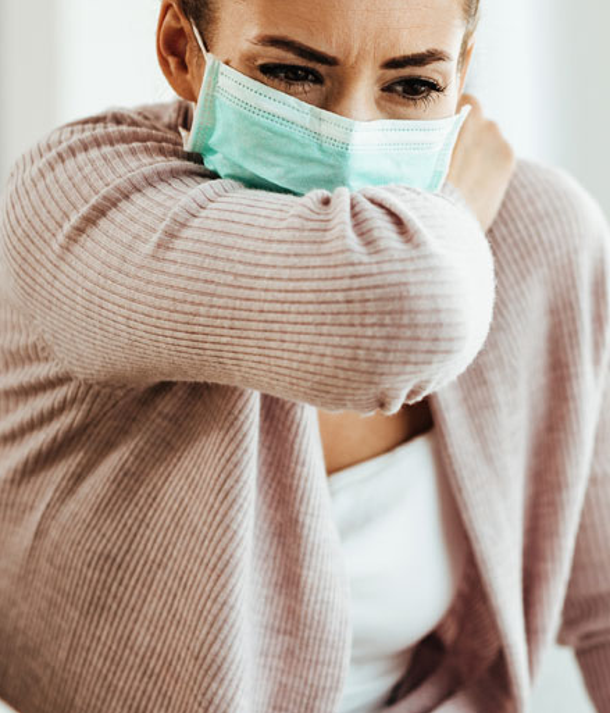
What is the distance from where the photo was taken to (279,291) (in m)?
0.58

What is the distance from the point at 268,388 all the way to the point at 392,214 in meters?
0.10

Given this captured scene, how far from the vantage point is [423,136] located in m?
0.77

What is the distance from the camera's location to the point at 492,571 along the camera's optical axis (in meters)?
0.93

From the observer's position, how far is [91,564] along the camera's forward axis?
2.68 ft

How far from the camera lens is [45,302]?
2.34ft

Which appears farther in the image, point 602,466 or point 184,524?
point 602,466

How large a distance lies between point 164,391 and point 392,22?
0.26 m

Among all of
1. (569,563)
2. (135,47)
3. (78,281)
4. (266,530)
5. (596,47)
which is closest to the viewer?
(78,281)

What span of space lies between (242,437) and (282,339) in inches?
7.3

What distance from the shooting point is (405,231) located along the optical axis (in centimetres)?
60

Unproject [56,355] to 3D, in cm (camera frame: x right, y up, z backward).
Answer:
(-14, 0, -75)

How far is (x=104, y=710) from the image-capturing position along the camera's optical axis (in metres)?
0.82

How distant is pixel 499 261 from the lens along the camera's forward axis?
3.14 feet

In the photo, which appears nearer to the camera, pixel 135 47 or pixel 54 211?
pixel 54 211

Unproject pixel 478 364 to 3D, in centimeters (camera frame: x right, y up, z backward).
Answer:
(13, -1, -94)

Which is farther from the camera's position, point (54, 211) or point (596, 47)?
point (596, 47)

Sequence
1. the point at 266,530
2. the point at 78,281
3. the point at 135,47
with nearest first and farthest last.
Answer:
the point at 78,281, the point at 266,530, the point at 135,47

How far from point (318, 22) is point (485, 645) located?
493 millimetres

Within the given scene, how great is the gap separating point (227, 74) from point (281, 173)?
64 mm

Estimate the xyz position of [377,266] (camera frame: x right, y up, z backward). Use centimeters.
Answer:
(3, 4, -57)

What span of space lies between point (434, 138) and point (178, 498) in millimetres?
267

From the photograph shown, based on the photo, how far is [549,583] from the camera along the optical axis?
980mm
